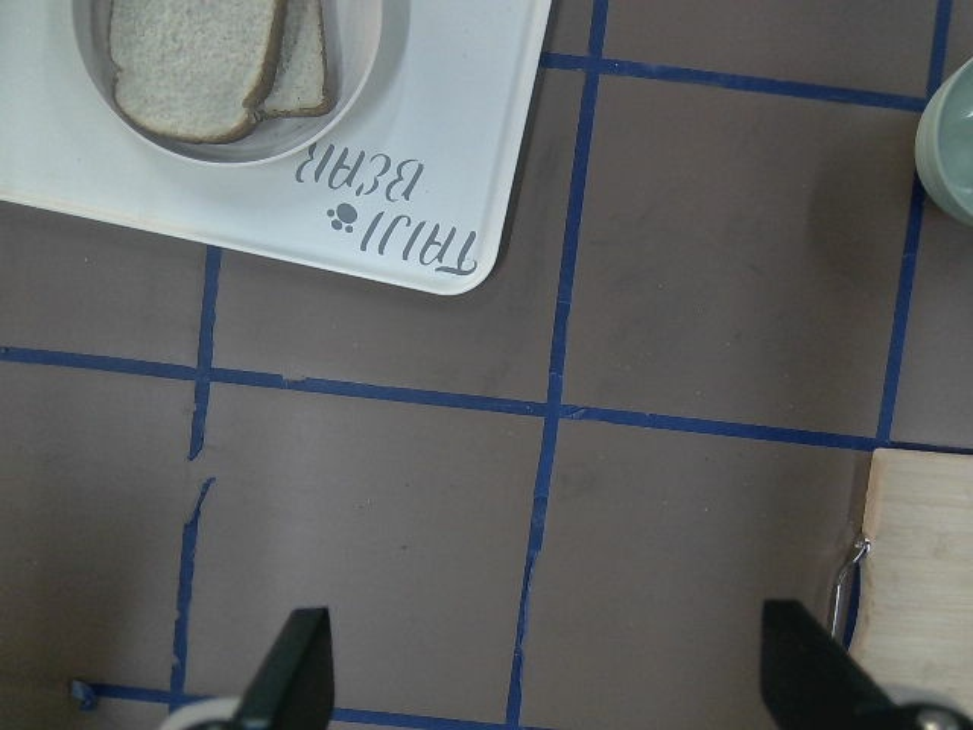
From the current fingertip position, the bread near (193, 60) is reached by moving 199 mm to the left, 217 mm up and 308 mm forward.
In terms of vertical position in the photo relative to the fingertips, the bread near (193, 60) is further up.
